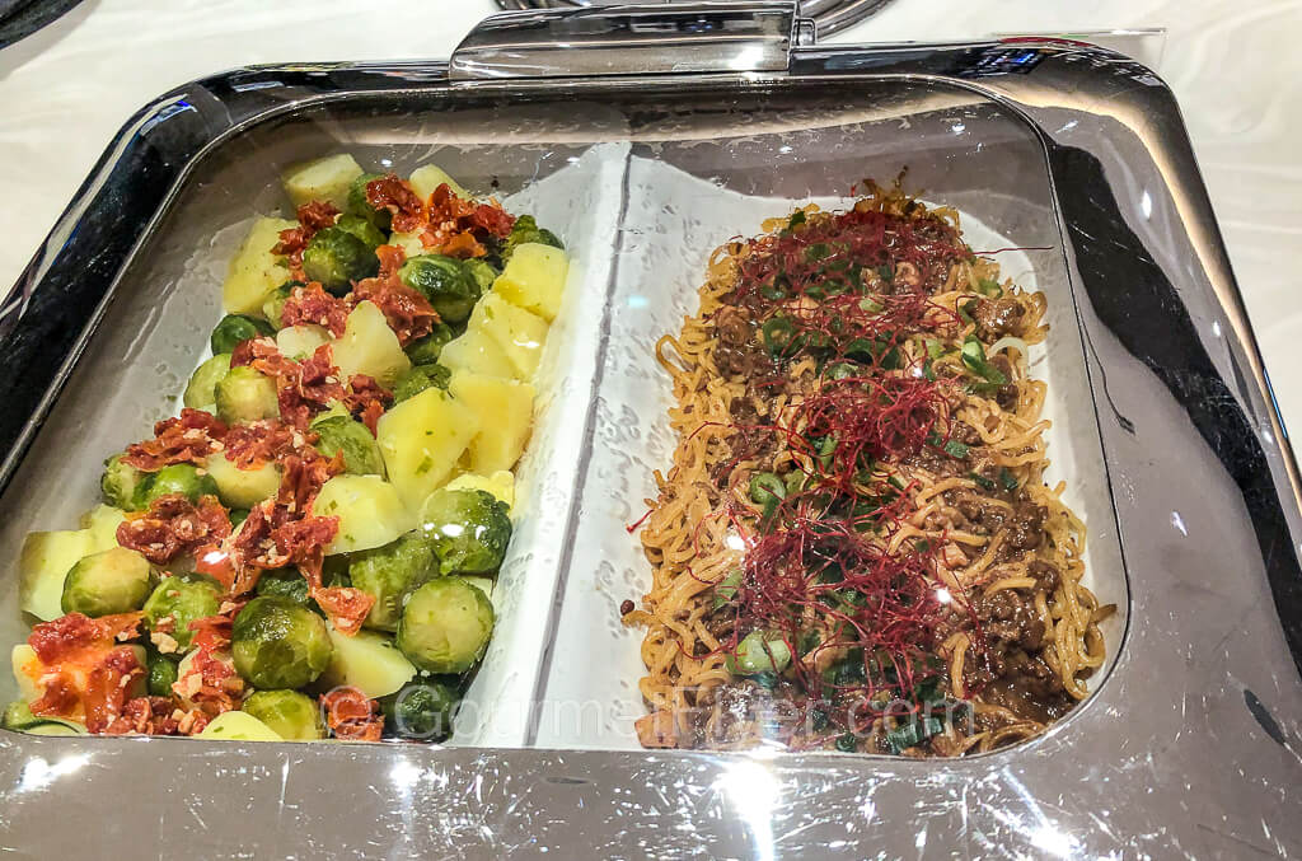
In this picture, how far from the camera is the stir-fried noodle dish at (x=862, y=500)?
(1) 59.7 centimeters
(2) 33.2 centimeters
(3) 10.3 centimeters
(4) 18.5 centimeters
2
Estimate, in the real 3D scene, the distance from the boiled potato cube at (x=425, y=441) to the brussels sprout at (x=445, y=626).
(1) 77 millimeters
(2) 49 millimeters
1
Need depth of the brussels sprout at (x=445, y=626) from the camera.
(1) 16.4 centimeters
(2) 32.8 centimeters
2
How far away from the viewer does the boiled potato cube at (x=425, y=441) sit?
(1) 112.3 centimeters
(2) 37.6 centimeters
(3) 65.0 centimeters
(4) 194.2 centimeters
2
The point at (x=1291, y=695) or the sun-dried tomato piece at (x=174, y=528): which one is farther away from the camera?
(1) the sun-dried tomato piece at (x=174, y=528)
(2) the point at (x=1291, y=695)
1
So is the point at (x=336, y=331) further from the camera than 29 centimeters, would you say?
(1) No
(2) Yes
2
